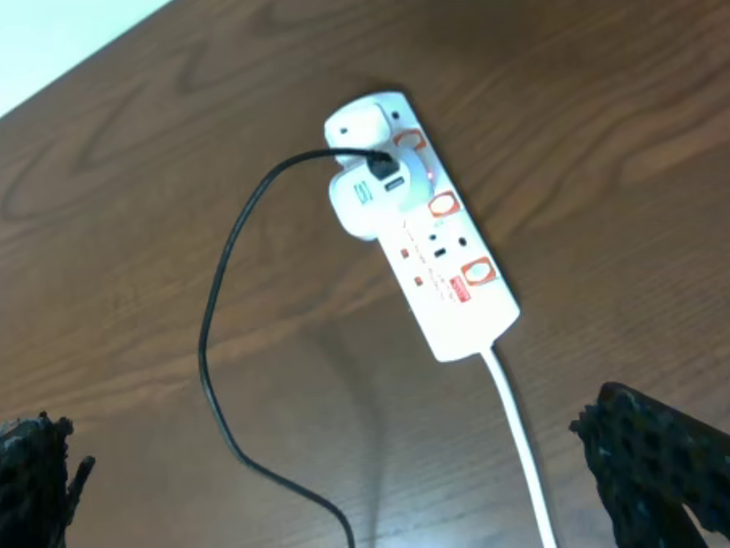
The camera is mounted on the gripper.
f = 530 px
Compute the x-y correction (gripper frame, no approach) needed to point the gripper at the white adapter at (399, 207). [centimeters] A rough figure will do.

right 6, down 5

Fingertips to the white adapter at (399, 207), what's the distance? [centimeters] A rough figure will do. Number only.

28

